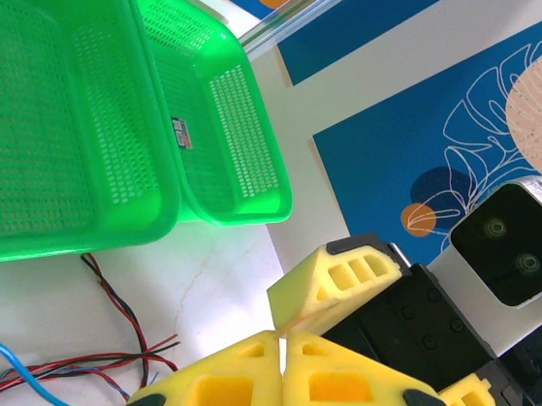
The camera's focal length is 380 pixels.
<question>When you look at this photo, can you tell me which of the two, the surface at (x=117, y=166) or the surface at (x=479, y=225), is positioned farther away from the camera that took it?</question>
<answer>The surface at (x=117, y=166).</answer>
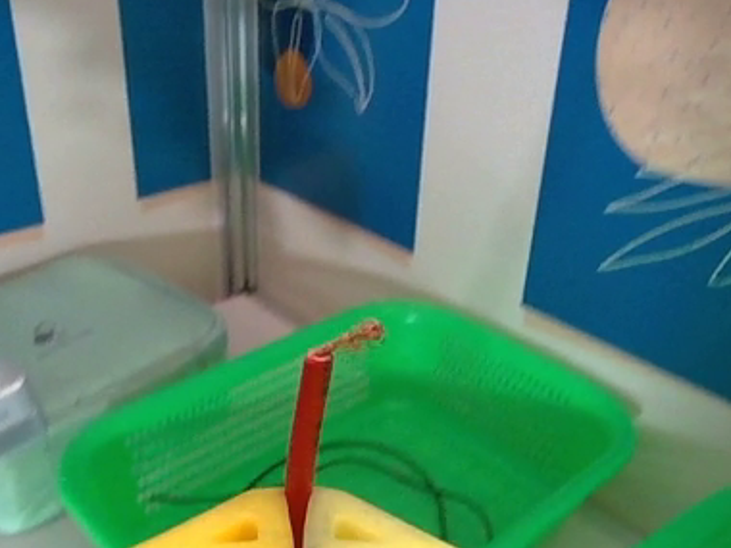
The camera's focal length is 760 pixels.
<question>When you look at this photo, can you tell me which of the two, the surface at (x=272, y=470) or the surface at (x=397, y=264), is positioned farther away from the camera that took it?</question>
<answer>The surface at (x=397, y=264).</answer>
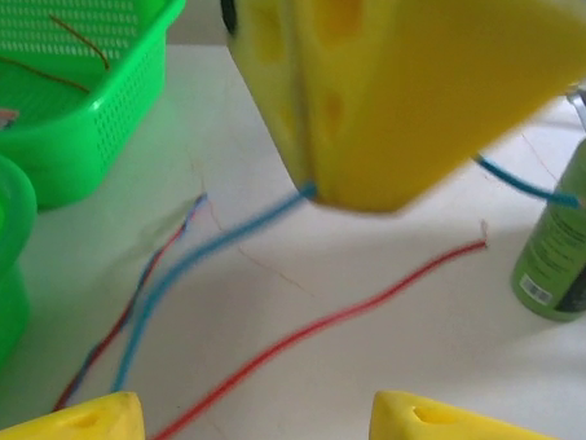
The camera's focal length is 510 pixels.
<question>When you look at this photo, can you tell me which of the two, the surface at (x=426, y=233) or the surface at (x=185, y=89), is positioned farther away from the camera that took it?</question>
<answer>The surface at (x=185, y=89).</answer>
